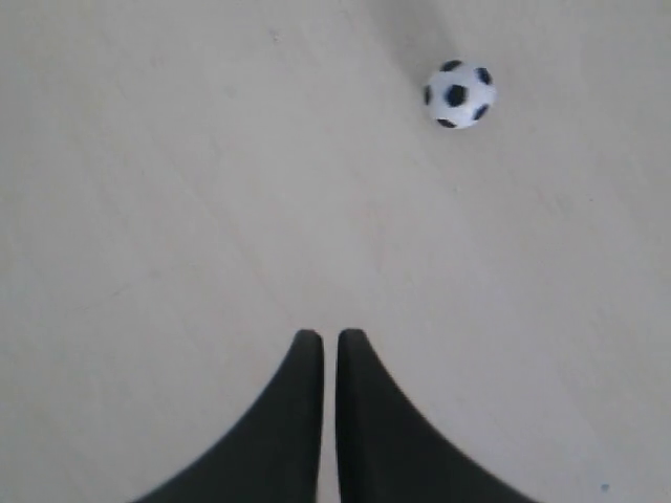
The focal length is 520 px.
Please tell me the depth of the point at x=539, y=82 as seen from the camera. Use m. Somewhere near 0.287 meters.
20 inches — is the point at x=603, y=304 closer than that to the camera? yes
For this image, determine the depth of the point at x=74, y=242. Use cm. Looks like 30.3 centimeters.
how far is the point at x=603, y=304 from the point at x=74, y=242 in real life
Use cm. Best guess: 30.1 centimeters.
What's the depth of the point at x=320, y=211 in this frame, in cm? It's roughly 29.5 centimeters from the lens.
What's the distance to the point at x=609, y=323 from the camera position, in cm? Estimated at 28.6 centimeters.
